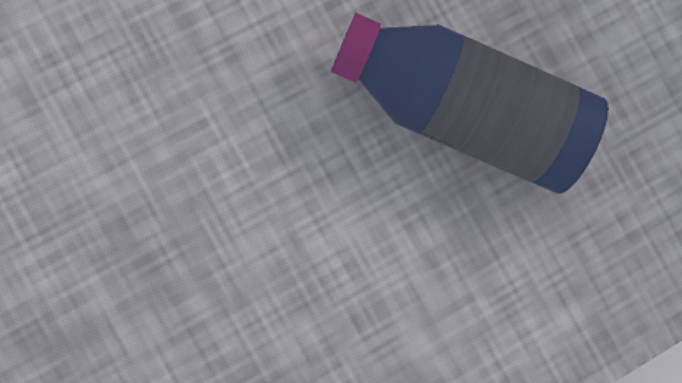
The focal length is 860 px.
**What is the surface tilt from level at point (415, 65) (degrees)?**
28°

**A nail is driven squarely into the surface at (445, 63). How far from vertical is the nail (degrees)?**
3°

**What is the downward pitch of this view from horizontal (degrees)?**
79°

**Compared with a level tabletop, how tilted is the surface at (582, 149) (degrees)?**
22°

